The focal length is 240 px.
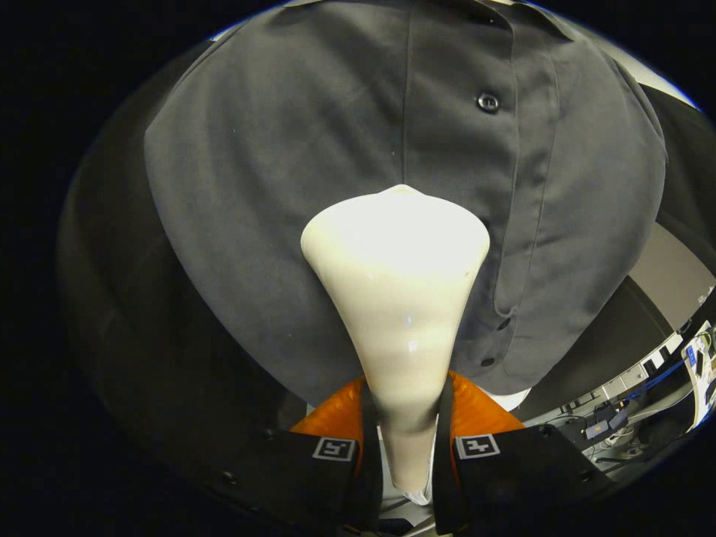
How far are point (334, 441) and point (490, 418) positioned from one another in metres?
0.070

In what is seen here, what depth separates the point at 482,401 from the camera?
9.2cm

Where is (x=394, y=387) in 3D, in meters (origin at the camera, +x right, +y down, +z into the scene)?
(0.016, 0.070, 0.108)

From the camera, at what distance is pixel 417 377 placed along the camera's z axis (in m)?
0.107

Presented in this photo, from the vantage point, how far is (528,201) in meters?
0.123

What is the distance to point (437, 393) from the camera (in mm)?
108

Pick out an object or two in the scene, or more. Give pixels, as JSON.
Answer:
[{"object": "white garment steamer", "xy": [398, 298]}, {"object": "dark grey button-up shirt", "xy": [283, 149]}]

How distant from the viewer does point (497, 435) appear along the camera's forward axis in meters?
0.058

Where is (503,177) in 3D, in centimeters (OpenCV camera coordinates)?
(8.3, -6.4, 11.4)

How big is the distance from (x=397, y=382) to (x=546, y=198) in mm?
167

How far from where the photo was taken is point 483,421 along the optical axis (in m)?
0.074

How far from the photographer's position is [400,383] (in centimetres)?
10.7

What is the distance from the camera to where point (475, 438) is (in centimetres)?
6.0
